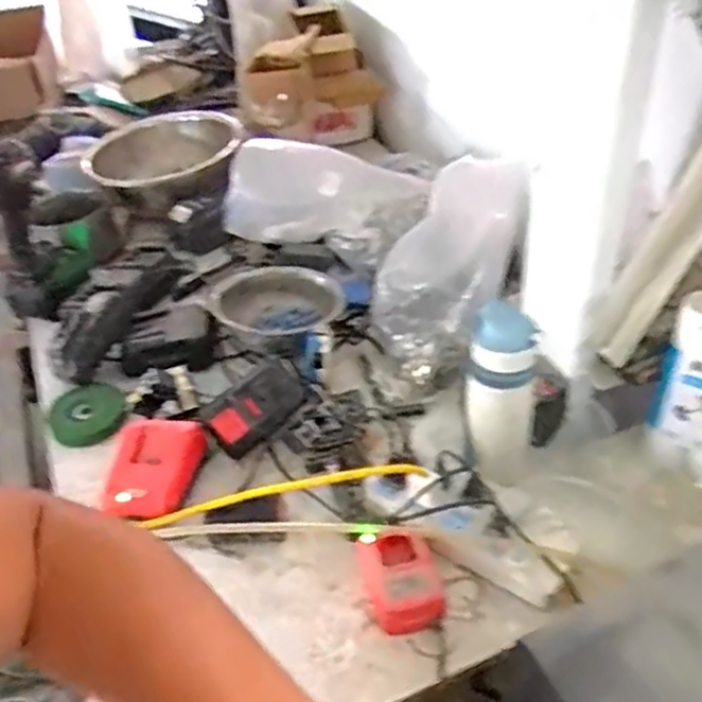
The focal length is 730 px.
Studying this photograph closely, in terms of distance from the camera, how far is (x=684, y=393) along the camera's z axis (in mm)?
767

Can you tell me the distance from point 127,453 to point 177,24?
166.3 centimetres

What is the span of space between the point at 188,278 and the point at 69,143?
1.613 feet

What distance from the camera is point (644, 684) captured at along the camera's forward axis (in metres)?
0.46

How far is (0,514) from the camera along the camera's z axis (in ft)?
1.16

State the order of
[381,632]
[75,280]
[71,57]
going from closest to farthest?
[381,632] < [75,280] < [71,57]

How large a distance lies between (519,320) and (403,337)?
25.2 centimetres

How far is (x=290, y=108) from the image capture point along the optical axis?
1.39 m

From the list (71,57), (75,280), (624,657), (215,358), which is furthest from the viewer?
(71,57)

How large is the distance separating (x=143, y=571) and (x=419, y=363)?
657 millimetres

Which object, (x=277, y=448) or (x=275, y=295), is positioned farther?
(x=275, y=295)

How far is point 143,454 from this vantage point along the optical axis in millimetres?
835

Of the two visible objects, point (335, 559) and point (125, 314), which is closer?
point (335, 559)

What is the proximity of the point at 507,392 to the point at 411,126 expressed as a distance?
36.02 inches

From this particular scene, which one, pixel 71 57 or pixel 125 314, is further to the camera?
pixel 71 57

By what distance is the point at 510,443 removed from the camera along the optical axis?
81.5 cm

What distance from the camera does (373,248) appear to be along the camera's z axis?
1101 mm

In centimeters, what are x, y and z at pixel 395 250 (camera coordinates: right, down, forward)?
(5.9, -13.3, 97.4)

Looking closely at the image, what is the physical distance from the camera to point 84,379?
100.8cm

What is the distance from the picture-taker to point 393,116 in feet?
5.02

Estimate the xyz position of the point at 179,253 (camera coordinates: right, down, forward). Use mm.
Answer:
(-294, -167, 1256)

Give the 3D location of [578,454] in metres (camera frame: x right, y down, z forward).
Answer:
(0.277, 0.126, 0.890)

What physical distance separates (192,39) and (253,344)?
137.2 centimetres
